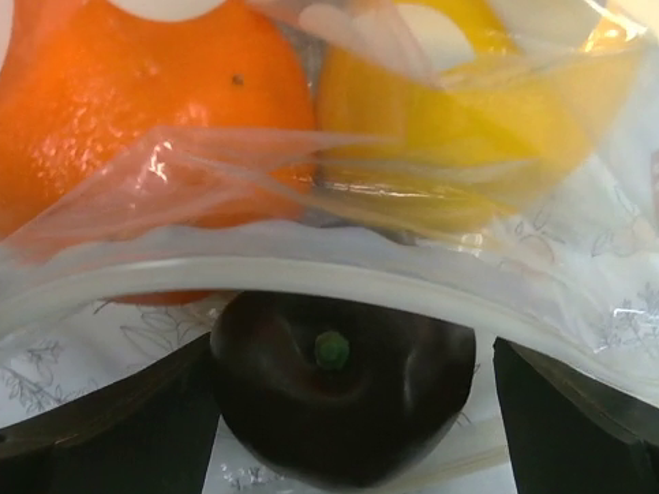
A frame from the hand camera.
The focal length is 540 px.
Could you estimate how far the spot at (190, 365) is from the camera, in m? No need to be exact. Somewhere near 0.12 meters.
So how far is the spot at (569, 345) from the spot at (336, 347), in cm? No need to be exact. The distance is about 8 centimeters.
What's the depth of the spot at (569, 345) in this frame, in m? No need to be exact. That's 0.16 meters.
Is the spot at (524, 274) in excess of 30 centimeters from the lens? no
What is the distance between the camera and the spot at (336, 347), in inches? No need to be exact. The depth is 5 inches.
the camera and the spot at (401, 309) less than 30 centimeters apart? yes
